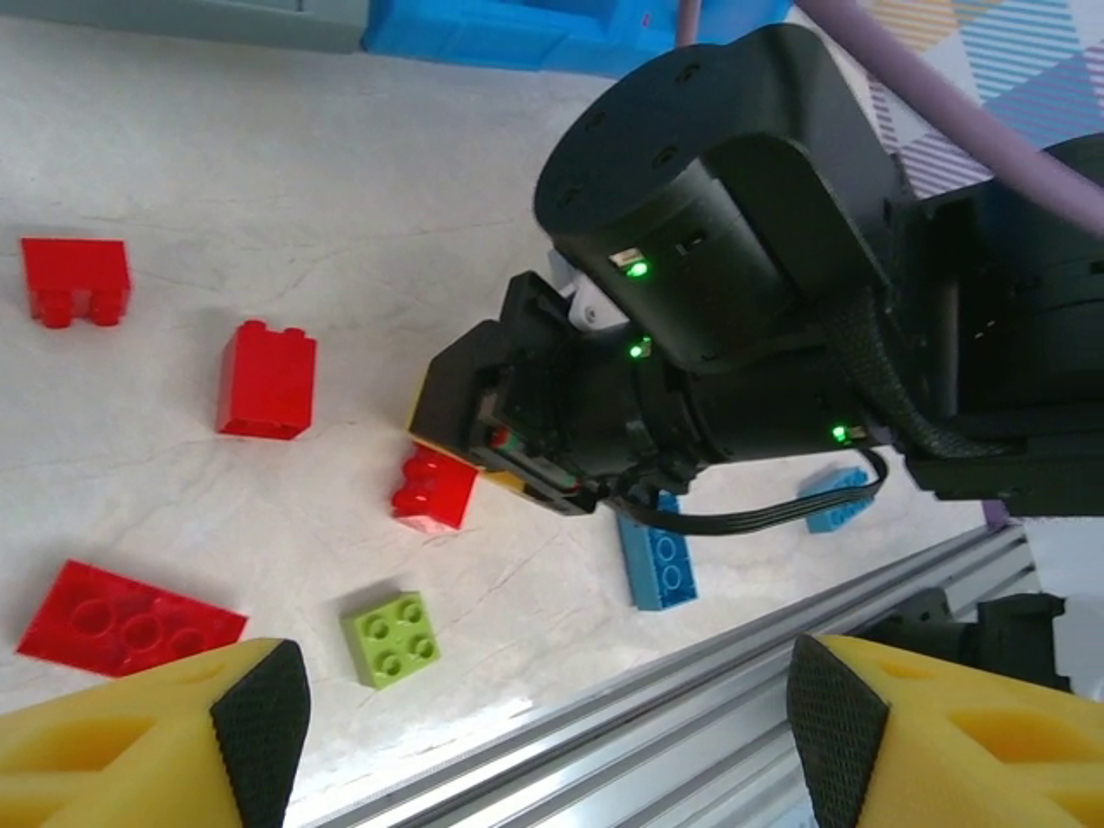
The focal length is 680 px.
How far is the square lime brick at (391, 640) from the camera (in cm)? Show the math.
Real size ~ 3.5 cm
Edge pixels: (351, 656), (430, 626)
Apparent size = sqrt((430 - 351)**2 + (656 - 626)**2) = 85 px
Depth = focal length * real size / apparent size = 680 * 3.5 / 85 = 28.0 cm
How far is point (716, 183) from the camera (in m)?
0.137
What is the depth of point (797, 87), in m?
0.130
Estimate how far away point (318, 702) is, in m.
0.282
